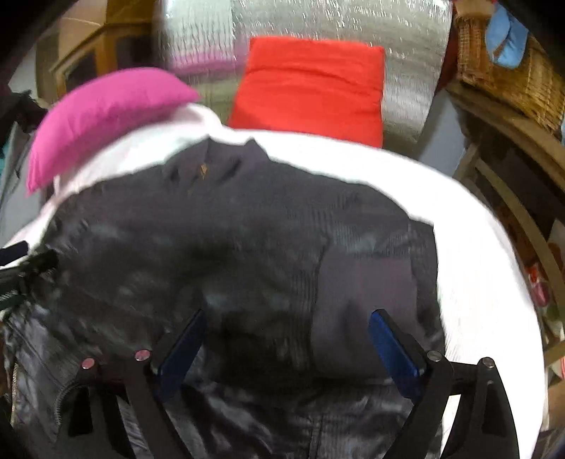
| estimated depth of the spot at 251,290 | 13.6 centimeters |
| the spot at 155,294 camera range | 12.8 centimeters |
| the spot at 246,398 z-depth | 10.7 centimeters |
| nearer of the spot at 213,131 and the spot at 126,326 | the spot at 126,326 |
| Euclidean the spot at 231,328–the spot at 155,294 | 6.0 centimeters |
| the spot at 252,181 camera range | 25.9 centimeters |
